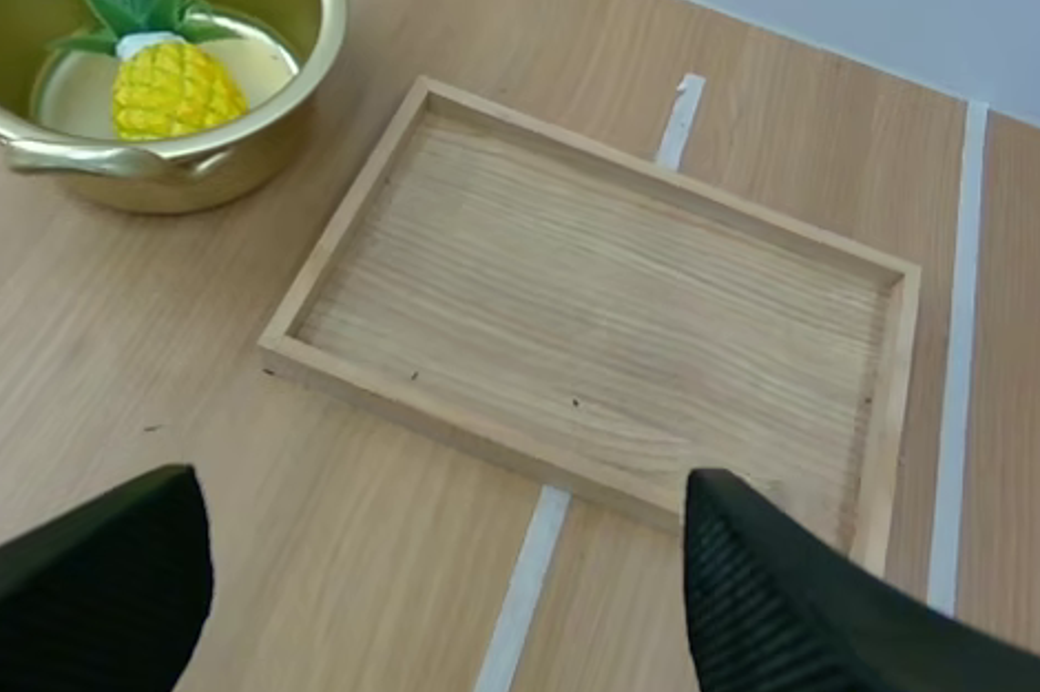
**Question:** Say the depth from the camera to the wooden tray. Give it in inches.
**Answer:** 15.2 inches

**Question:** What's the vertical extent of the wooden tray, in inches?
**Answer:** 0.9 inches

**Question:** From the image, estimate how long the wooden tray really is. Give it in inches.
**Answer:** 10.2 inches

